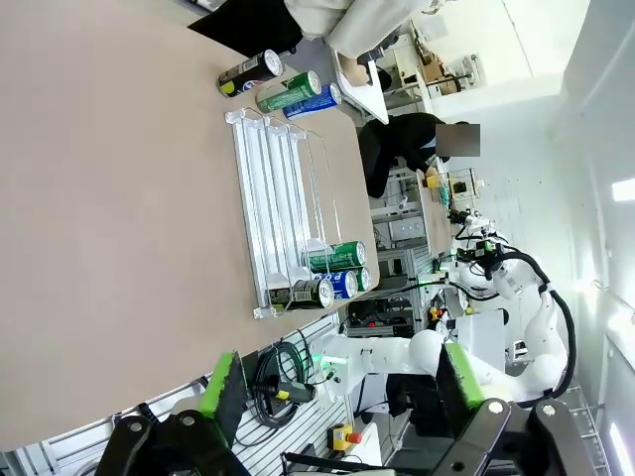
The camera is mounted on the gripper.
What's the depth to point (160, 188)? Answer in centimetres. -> 47.2 cm.
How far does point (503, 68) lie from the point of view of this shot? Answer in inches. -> 163.7 in.
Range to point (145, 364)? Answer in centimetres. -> 41.3 cm.
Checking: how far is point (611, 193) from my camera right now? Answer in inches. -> 103.0 in.
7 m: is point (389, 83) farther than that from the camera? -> No.
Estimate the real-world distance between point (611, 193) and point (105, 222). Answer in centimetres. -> 385.6 cm.
